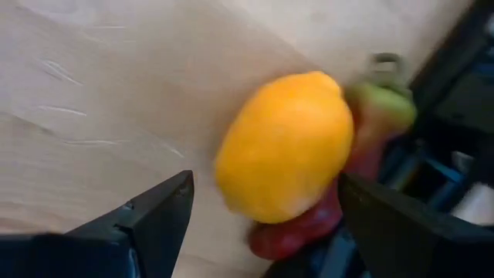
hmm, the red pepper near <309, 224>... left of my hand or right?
right
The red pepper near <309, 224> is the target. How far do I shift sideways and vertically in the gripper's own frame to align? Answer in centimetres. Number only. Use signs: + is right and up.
2.0, -2.8
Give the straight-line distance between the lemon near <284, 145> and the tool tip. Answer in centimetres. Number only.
2.0
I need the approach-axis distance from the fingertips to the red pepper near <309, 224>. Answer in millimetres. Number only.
8
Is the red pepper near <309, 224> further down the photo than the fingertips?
yes
